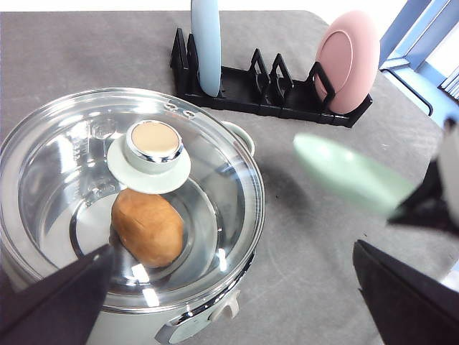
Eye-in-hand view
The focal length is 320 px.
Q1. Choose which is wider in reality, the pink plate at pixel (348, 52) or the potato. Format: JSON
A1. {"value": "pink plate"}

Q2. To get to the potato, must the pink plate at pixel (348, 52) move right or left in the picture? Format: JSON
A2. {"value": "left"}

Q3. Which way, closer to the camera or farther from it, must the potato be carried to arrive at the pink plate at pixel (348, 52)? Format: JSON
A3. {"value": "farther"}

